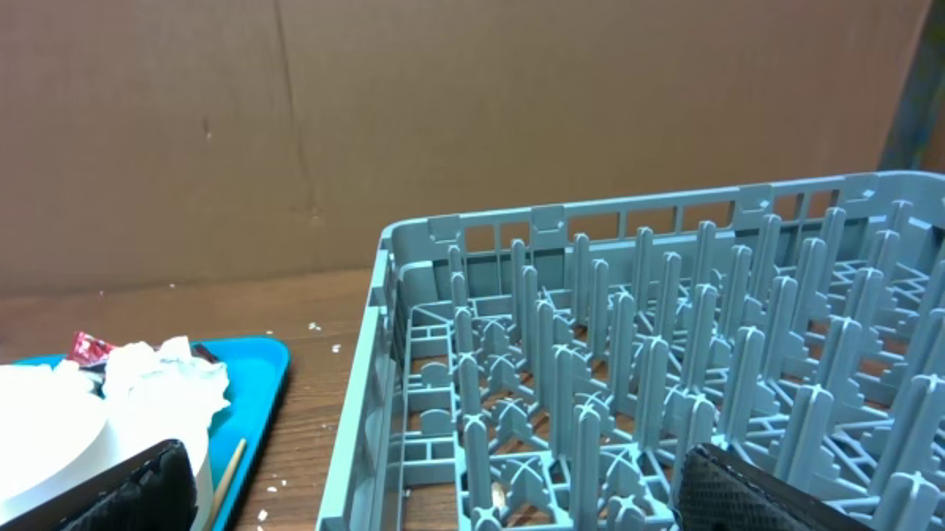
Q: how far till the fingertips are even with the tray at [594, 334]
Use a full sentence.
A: The axial distance from the jaws to the tray at [594, 334] is 11 inches.
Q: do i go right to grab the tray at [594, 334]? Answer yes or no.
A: yes
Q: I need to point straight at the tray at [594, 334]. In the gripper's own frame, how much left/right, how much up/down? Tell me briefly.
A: You'd move 5 inches right and 5 inches down.
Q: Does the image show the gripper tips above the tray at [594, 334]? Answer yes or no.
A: No.
